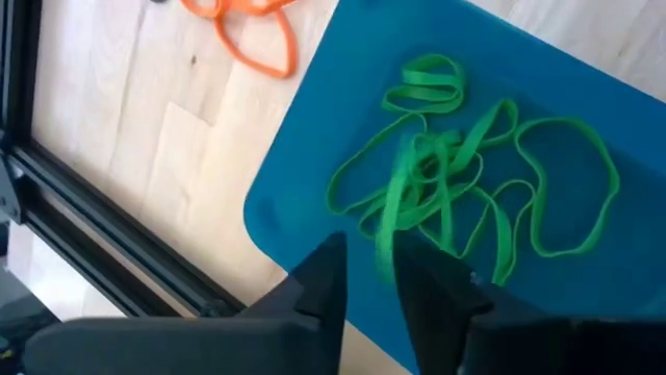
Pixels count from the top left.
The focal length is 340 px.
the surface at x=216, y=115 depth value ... 23.6 cm
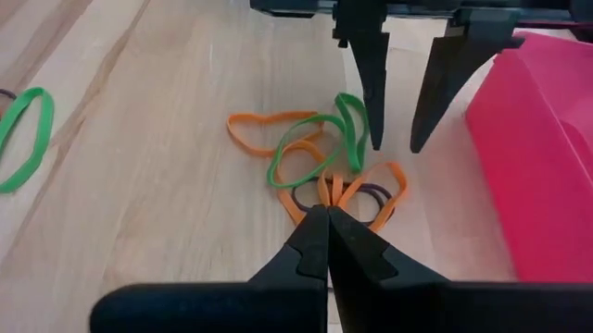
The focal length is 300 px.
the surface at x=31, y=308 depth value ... 14.1 cm
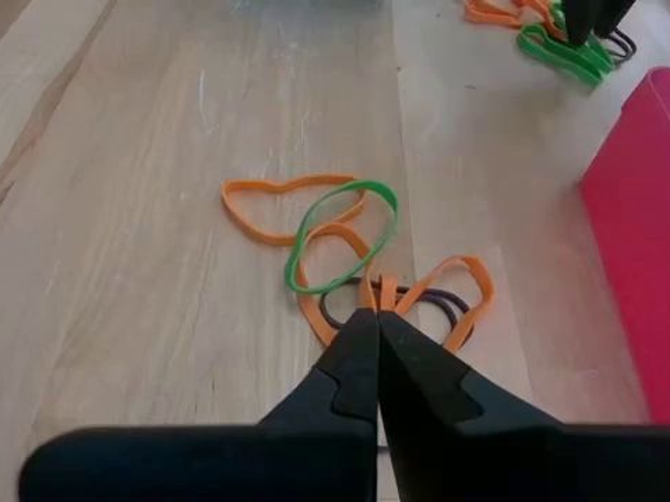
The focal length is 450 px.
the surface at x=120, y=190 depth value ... 21.1 cm
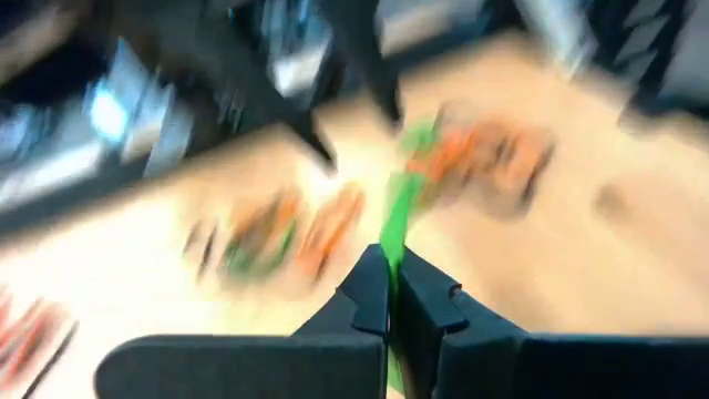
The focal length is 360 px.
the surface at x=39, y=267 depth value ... 36.9 cm
